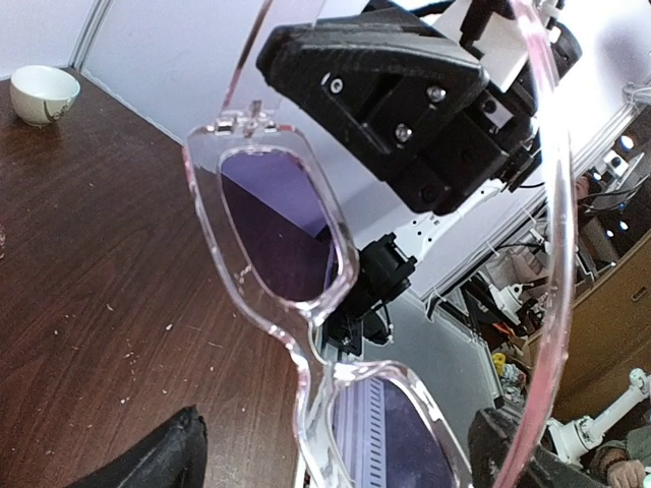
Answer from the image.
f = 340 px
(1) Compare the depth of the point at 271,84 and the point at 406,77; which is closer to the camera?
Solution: The point at 271,84, it seems.
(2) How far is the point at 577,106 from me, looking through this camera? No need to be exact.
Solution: Maybe 556 mm.
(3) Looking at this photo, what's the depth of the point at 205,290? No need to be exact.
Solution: The depth is 410 mm.
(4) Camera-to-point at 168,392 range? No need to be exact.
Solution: The point at 168,392 sits about 284 mm away.
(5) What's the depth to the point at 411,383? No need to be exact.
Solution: The camera is 538 mm from the point at 411,383.
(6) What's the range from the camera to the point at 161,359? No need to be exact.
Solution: The point at 161,359 sits about 304 mm away.
